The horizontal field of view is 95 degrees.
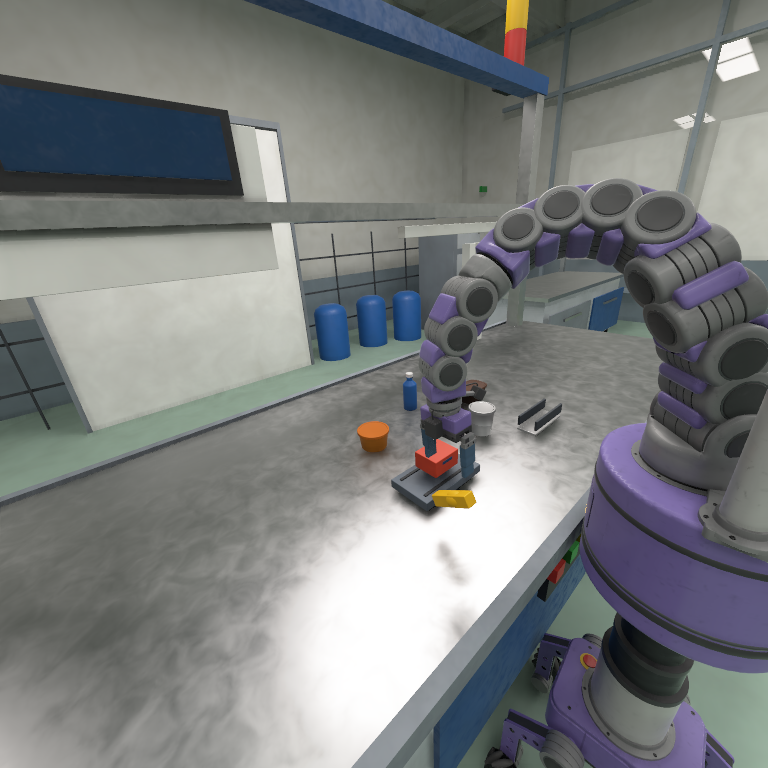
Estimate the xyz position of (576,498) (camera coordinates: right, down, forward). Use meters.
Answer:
(0.486, 0.289, 0.878)

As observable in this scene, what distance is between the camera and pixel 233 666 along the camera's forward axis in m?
0.57

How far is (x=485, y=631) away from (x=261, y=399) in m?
3.48

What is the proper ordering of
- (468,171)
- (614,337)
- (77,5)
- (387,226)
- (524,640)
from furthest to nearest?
(468,171) > (387,226) > (77,5) > (614,337) > (524,640)

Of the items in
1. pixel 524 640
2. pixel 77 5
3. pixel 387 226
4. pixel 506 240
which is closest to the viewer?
pixel 506 240

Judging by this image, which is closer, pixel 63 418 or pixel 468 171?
pixel 63 418

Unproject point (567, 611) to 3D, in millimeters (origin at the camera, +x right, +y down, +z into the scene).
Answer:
(792, 982, 1503)

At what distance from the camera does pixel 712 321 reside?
1.557 ft

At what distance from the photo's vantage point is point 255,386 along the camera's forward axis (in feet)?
13.38

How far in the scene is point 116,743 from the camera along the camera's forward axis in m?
0.49

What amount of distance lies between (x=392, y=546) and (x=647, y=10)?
24.123 feet

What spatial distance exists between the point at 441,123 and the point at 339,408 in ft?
23.71

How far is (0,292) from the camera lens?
0.82 metres

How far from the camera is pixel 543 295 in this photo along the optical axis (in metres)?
3.69

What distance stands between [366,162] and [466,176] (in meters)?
2.54

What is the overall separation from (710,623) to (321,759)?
600mm

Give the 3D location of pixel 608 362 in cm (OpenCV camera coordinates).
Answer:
(110.0, -10.5, 170.6)

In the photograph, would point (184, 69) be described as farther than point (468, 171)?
No

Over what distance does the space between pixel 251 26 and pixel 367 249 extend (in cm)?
305.0

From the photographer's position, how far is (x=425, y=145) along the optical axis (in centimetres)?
640.2

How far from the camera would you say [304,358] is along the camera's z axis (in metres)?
4.58

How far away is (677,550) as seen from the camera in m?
0.52
